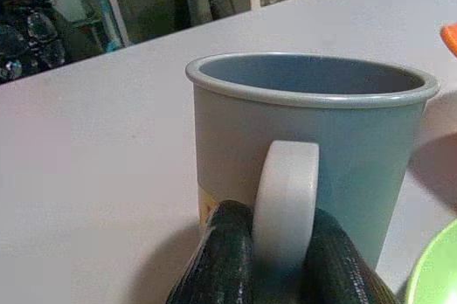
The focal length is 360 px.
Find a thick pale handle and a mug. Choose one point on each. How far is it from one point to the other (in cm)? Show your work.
Thick pale handle: at (284, 227), depth ~ 7.1 cm
Mug: at (308, 145), depth ~ 9.0 cm
Offset in the image plane ~ 2.1 cm
Depth offset = 9.0 - 7.1 = 1.9 cm
Distance = sqrt(offset in the image plane**2 + depth offset**2) = sqrt(2.1**2 + 1.9**2) = 2.8 cm
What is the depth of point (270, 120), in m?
0.094
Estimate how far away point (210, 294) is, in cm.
6.2
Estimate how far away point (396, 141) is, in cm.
10.4
